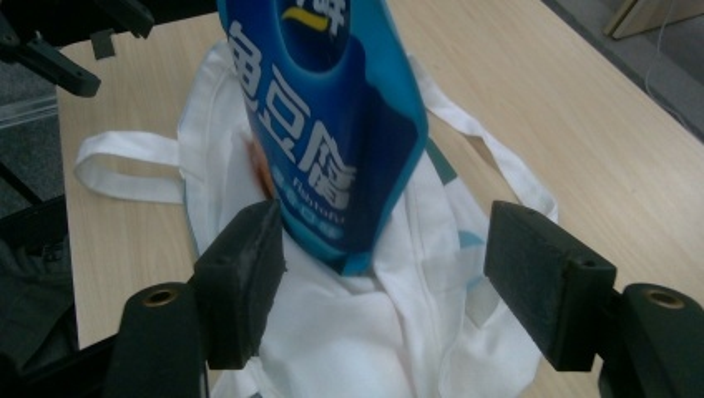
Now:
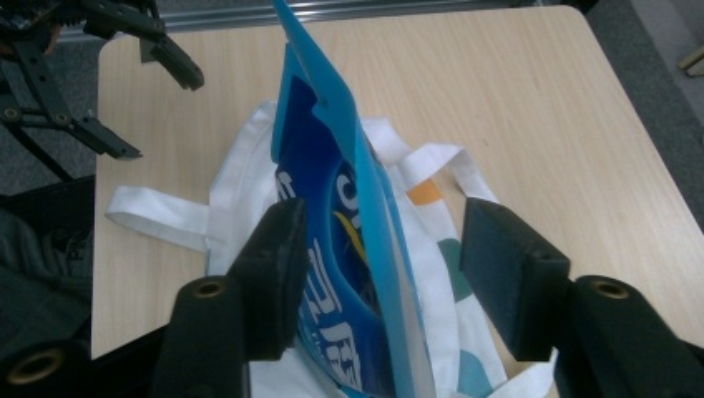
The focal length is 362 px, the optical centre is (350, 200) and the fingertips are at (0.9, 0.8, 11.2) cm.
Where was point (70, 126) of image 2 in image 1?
[19, 51]
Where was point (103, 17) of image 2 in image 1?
out of view
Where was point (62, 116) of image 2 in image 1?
[8, 37]
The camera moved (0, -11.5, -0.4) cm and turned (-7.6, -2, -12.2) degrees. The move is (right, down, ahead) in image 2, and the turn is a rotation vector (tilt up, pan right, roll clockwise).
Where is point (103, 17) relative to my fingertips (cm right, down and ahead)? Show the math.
Match in image 1: out of view, so can't triangulate
Depth by eye ≈ 23.1 cm
Right of the camera ≈ -15.9 cm
Down from the camera ≈ -11.8 cm
From the fingertips = (right, down, depth) - fingertips = (-15.9, -11.8, 23.1) - (0.9, 0.8, 11.2) = (-16.8, -12.6, 11.9) cm
Would the fingertips close on that exact spot? no
